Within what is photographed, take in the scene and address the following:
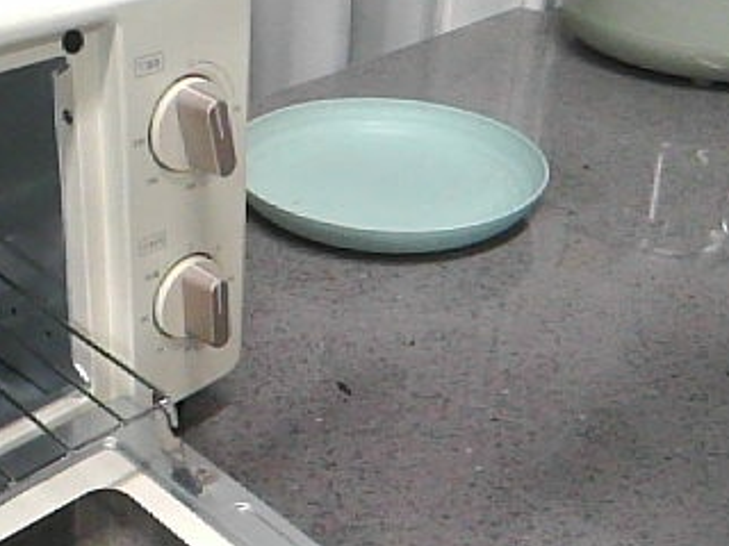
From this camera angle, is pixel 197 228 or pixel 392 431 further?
pixel 392 431

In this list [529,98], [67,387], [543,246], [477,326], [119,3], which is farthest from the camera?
[529,98]

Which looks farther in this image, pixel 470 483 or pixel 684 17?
pixel 684 17

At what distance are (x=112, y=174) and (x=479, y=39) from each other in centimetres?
62.1

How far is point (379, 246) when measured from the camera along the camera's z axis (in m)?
0.628

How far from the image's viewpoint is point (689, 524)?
0.465 meters

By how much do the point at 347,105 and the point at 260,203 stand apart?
14.4 centimetres

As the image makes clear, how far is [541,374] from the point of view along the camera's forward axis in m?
0.549

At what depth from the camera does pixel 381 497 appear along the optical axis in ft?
1.521

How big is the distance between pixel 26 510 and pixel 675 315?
35.8cm

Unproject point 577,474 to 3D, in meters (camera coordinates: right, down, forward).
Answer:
(0.090, 0.086, 0.486)

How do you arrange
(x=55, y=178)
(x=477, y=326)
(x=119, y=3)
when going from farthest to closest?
(x=477, y=326) > (x=55, y=178) > (x=119, y=3)

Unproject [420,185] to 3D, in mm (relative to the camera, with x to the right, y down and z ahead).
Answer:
(34, -54, 709)

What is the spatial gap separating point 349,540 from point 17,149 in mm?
199

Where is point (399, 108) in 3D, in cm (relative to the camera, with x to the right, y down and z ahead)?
(2.3, -11.2, 77.3)

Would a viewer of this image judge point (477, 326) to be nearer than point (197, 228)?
No

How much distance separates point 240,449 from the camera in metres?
0.483

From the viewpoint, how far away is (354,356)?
1.809ft

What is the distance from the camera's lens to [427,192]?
0.703 meters

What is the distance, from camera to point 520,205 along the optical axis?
0.663m

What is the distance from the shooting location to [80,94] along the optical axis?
37.6cm

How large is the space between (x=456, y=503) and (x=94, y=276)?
0.174 m

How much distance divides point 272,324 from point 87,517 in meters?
0.165
